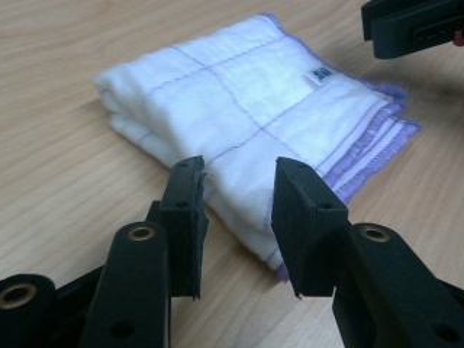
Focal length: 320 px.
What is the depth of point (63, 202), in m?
0.140
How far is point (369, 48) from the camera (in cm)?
26.9
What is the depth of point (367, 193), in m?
0.174
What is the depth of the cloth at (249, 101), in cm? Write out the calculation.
Actual span ≈ 12.4 cm
Edges: (184, 43), (353, 193)
Apparent span = √((353 − 184)² + (193 − 43)²) = 226 px
Distance from the camera = focal length × actual span ÷ apparent span = 320 × 12.4 ÷ 226 = 17.6 cm
